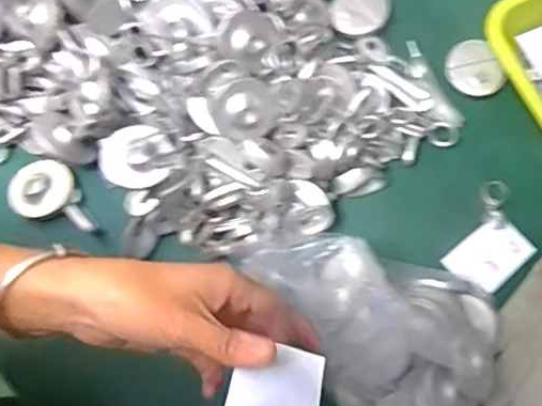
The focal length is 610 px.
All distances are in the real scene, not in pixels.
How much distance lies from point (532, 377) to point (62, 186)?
475mm

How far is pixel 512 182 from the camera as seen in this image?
22.55 inches

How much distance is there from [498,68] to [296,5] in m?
0.210

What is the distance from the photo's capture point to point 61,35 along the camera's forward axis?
598mm

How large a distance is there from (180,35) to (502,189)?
329 millimetres

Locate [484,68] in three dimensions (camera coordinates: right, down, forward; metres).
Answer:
(0.215, -0.136, 0.583)

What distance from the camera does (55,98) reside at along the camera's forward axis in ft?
2.072

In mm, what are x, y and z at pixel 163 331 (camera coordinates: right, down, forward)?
(-54, 68, 333)

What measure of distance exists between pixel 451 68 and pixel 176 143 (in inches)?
10.92

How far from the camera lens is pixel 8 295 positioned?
1.116 feet

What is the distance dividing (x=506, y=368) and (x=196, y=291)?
33.0 centimetres

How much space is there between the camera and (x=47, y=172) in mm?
627

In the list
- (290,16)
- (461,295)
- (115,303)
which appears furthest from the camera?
(290,16)

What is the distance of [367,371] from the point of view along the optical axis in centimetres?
51.9

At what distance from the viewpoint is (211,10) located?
1.815 ft

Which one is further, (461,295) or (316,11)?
(316,11)

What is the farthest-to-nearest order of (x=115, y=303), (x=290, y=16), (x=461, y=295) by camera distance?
(x=290, y=16) > (x=461, y=295) > (x=115, y=303)

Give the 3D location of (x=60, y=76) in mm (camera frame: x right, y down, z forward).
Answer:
(-198, -123, 636)

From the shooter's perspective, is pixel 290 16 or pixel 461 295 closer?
pixel 461 295

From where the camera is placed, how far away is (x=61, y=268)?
0.342 metres

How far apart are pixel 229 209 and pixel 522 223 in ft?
0.933

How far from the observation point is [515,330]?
21.01 inches
